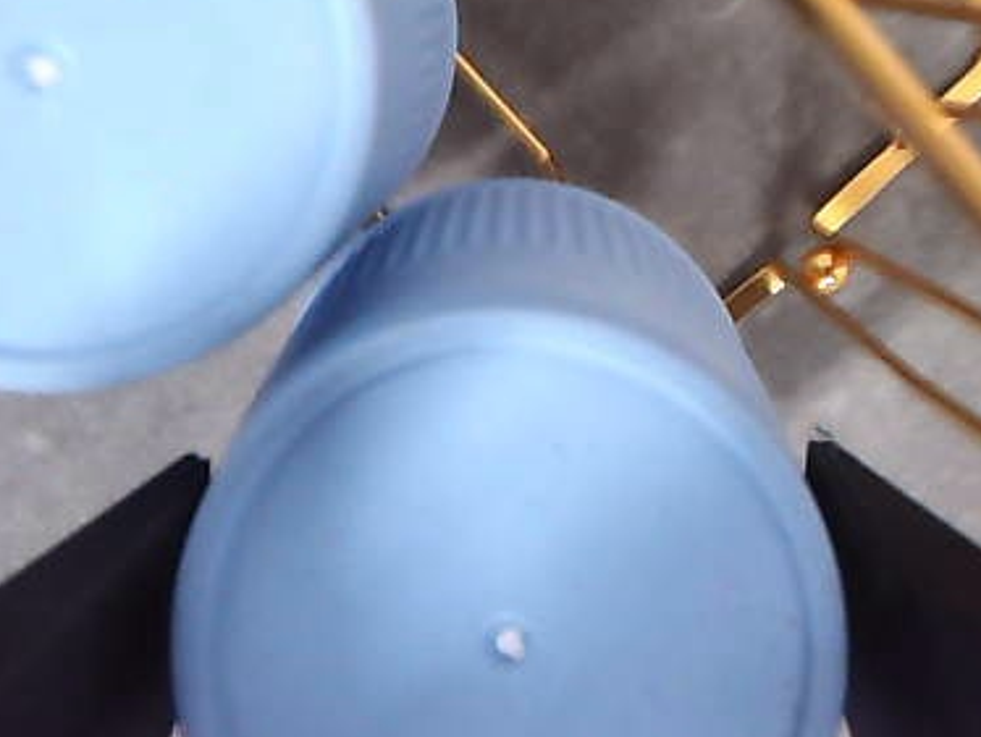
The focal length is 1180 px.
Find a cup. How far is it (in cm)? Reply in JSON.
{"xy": [510, 538], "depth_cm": 9.7}
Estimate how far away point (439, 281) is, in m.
0.11
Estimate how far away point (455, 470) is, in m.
0.10
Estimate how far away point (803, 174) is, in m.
0.26
